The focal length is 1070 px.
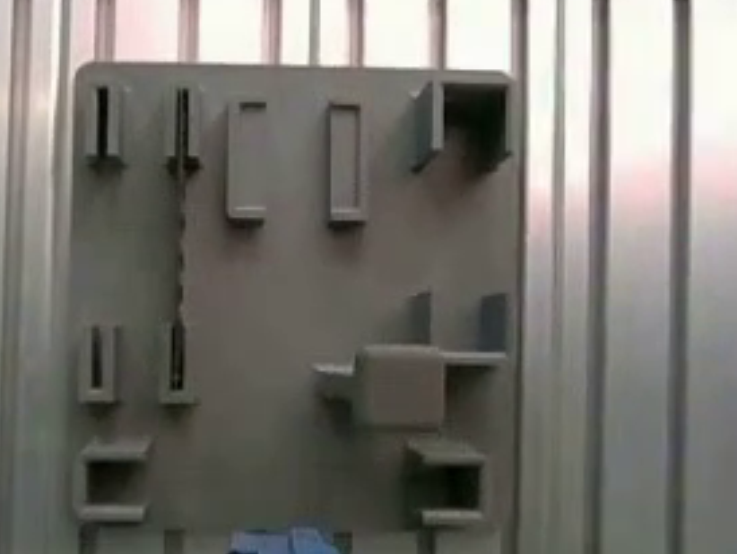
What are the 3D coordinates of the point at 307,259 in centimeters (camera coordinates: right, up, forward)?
(-2.9, 0.8, 49.7)

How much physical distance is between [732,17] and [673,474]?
0.224 m

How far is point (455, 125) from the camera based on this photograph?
51.4 centimetres

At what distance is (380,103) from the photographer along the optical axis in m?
0.509

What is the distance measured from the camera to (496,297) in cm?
48.9

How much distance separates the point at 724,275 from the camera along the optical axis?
53.4 cm

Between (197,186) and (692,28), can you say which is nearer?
(197,186)

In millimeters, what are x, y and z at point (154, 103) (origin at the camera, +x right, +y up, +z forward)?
(-100, 81, 494)

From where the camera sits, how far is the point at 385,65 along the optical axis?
519 millimetres

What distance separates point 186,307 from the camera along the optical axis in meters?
0.487

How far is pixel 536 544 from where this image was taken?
0.510 metres

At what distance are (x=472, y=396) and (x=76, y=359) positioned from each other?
186mm

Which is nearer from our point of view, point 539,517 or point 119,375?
point 119,375

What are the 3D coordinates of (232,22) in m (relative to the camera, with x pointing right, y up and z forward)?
(-0.065, 0.120, 0.510)

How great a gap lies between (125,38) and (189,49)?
31 millimetres

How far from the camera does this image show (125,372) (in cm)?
48.0

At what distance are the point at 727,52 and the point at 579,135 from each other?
0.085 meters

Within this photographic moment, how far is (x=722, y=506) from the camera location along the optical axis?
525mm

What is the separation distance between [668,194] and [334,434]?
198 mm

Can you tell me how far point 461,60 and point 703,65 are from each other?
0.119m

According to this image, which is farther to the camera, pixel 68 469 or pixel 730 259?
pixel 730 259
